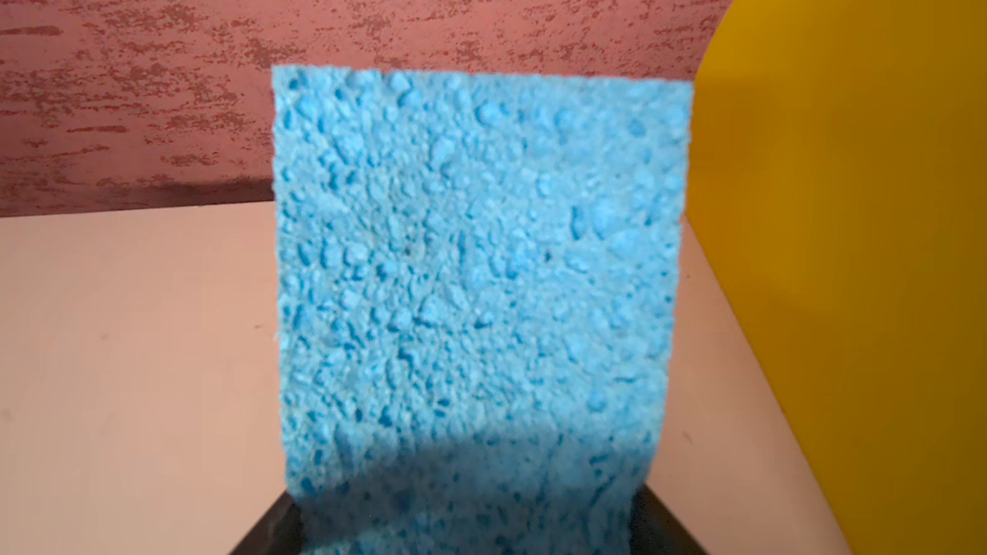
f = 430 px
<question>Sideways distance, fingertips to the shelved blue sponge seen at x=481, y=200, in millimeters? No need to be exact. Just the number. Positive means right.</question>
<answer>+3</answer>
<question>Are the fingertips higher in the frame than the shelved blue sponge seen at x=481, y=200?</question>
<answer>no</answer>
